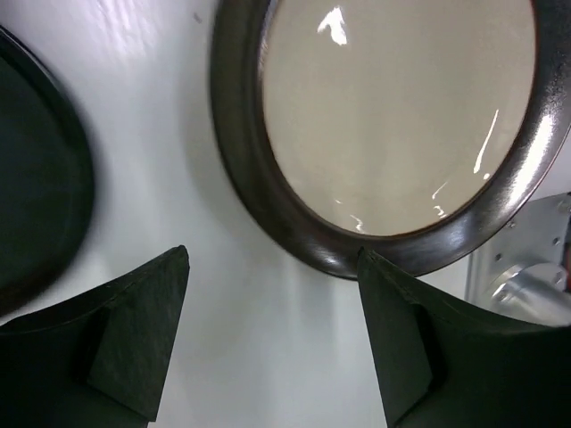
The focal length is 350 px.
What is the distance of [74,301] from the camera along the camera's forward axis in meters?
0.09

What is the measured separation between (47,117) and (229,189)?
8.9 centimetres

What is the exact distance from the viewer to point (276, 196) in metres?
0.18

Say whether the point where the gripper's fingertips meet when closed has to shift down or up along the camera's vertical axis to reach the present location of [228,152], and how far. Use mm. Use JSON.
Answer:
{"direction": "up", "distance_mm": 48}

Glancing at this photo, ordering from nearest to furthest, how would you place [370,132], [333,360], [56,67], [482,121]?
[56,67], [370,132], [482,121], [333,360]

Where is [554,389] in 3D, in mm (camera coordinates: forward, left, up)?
(45, -34, -23)

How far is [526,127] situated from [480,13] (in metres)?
0.08

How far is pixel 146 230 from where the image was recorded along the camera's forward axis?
18.8cm

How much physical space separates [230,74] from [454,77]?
0.454 ft

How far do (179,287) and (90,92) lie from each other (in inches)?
3.92

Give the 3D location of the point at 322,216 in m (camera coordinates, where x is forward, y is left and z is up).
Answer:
(0.203, -0.019, -0.001)

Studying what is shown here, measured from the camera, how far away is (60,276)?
6.72 inches

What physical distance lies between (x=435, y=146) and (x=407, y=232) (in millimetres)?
57

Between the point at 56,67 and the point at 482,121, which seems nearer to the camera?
the point at 56,67

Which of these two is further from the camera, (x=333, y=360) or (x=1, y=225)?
(x=333, y=360)

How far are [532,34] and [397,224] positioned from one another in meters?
0.14

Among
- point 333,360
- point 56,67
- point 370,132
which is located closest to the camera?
point 56,67

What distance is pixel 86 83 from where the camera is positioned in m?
0.16

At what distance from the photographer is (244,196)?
171 millimetres

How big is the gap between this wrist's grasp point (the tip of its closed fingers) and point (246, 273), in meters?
0.07

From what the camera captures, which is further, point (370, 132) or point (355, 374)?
point (355, 374)

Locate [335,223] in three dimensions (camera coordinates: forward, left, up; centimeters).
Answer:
(20.6, -2.8, -0.5)

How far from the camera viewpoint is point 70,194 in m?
0.16

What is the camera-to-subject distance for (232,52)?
15.1 cm

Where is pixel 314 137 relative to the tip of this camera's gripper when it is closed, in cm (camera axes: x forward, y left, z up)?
(4.3, -2.1, 6.1)

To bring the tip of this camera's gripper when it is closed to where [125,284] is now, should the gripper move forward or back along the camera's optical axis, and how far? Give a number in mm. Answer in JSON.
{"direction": "back", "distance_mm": 48}

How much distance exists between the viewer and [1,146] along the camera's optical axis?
0.494 feet
